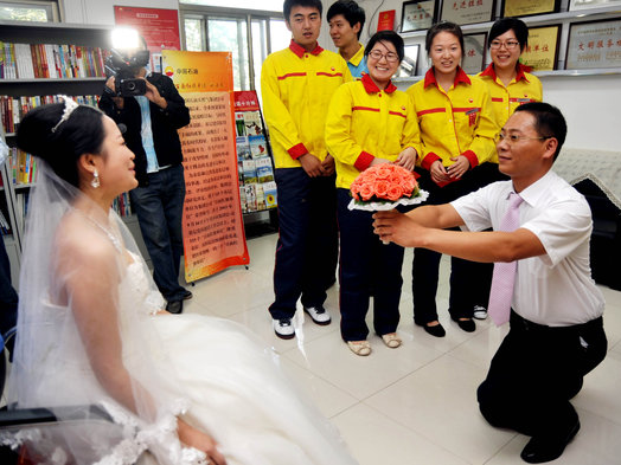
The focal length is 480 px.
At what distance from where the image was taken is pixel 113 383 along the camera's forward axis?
3.70ft

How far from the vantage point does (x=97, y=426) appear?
1098 millimetres

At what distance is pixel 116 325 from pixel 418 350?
70.3 inches

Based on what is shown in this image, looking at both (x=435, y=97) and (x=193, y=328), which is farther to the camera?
(x=435, y=97)

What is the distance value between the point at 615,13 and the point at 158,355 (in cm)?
397

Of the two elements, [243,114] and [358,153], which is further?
[243,114]

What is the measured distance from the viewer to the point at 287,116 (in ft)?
8.25

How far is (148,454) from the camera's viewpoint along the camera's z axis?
108 centimetres

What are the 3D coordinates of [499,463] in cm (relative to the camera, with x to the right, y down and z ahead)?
(70, 85, 175)

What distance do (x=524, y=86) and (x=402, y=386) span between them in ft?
5.99

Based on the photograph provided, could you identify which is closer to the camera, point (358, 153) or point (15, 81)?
point (358, 153)

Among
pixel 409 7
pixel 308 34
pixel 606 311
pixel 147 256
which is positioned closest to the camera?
pixel 308 34

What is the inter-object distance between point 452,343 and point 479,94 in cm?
135

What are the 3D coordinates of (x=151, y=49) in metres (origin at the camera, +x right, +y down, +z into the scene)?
(-1.28, -1.47, 3.83)

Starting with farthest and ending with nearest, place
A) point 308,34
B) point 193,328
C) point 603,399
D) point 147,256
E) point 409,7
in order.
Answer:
point 409,7 → point 147,256 → point 308,34 → point 603,399 → point 193,328

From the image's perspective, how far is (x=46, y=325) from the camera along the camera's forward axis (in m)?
1.15

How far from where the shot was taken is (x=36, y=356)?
1.16 metres

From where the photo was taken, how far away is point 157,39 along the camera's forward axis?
3852 millimetres

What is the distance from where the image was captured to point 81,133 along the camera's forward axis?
3.95 ft

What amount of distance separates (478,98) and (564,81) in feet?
6.12

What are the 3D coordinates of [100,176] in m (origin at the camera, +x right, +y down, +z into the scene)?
(-0.56, -0.15, 1.27)

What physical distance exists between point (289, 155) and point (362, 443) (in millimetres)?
1454

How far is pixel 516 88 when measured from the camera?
2724 mm
